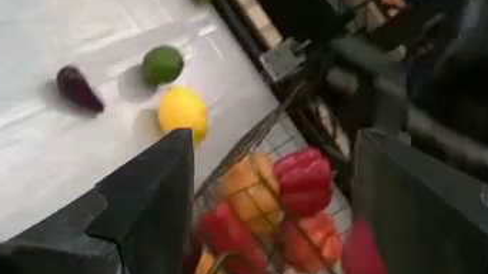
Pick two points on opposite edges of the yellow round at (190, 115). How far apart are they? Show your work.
Actual size ≈ 5.8 cm
Endpoints: (160, 103), (209, 124)
Size in the image = √((209 - 160)² + (124 - 103)²) = 53 px
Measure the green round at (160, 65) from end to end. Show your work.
Actual size ≈ 4.9 cm
Endpoints: (142, 71), (183, 58)
Size in the image = √((183 - 142)² + (71 - 58)²) = 43 px
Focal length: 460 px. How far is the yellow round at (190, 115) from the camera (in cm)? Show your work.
Distance = focal length × actual size / size in the image = 460 × 5.8 / 53 = 50.3 cm
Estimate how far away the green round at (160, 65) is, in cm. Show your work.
Distance = focal length × actual size / size in the image = 460 × 4.9 / 43 = 52.4 cm
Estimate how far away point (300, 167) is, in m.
0.510
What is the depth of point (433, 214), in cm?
7.2
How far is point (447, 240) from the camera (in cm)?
6.8
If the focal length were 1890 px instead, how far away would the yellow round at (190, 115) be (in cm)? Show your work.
Distance = focal length × actual size / size in the image = 1890 × 5.8 / 53 = 206.8 cm
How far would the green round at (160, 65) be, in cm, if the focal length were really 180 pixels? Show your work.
Distance = focal length × actual size / size in the image = 180 × 4.9 / 43 = 20.5 cm
